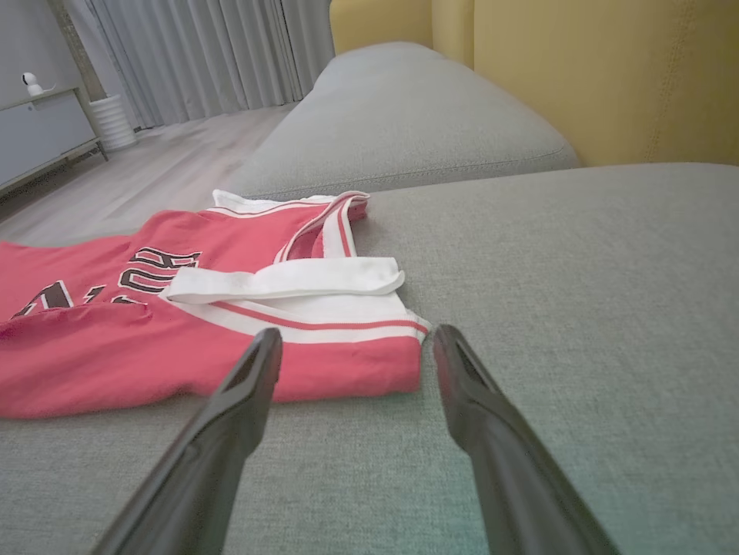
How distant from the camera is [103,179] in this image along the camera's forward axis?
2247 millimetres

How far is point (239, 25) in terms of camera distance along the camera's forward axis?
10.343ft

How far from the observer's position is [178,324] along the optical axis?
207 millimetres

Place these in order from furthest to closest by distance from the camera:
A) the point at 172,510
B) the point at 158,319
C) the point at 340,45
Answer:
the point at 340,45
the point at 158,319
the point at 172,510

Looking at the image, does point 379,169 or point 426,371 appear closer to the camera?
point 426,371

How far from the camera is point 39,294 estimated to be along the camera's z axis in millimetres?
278

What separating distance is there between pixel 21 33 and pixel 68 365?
346.9 cm

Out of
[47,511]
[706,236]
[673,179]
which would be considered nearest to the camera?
[47,511]

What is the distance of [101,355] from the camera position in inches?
7.76

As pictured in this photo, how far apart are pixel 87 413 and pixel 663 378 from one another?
0.890 feet

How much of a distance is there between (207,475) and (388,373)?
109 millimetres

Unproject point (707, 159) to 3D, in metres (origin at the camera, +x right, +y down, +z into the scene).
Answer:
(0.404, -0.141, 0.470)

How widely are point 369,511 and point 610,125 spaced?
60.5cm

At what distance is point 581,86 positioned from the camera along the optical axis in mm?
611

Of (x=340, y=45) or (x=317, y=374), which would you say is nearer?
(x=317, y=374)

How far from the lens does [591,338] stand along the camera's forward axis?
0.184 m

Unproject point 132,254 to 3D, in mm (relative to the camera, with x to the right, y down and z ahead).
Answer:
(-200, -19, 313)

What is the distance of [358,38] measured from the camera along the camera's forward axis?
2485mm

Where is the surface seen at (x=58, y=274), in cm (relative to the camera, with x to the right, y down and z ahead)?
(-26.3, -0.3, 30.6)

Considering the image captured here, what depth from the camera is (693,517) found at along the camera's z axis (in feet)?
0.390

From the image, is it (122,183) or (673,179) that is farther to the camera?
(122,183)

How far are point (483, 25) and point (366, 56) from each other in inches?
27.20

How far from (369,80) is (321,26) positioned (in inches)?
99.60
